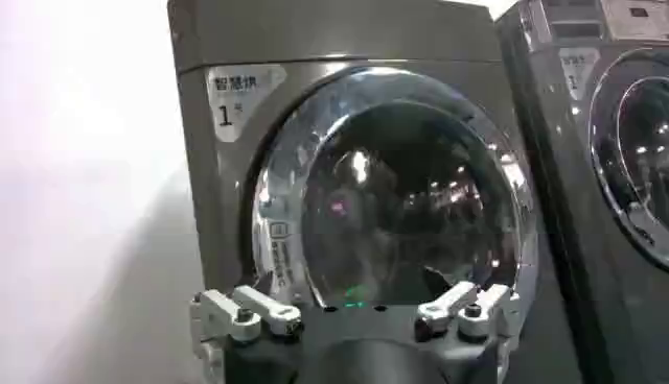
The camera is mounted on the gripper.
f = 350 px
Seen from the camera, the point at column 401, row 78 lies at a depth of 23.9 in.
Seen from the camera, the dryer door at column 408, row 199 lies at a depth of 25.4 in.
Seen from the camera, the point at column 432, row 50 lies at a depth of 26.4 in.
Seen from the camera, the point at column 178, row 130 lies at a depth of 53.6 in.
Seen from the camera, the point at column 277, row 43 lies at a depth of 22.3 in.
